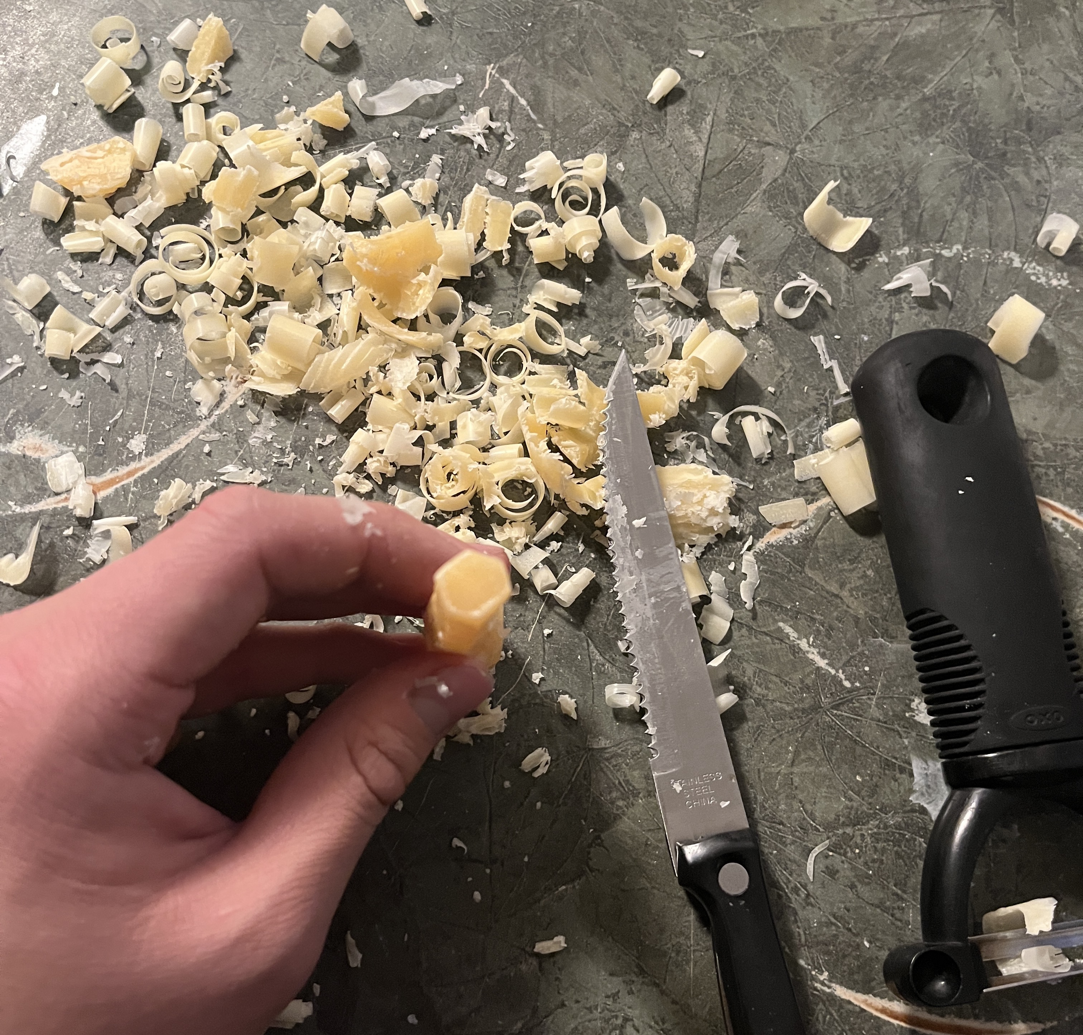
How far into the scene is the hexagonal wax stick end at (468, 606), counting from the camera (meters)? I'd estimate 0.223 meters.
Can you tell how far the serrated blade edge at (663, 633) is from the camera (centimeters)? 27.2 centimeters.
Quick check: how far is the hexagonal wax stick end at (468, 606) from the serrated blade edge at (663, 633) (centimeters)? My estimate is 6.5 centimeters.
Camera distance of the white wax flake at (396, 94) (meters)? 0.311 meters, roughly.
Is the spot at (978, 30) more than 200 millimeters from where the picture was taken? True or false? true
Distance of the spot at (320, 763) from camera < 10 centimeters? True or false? false
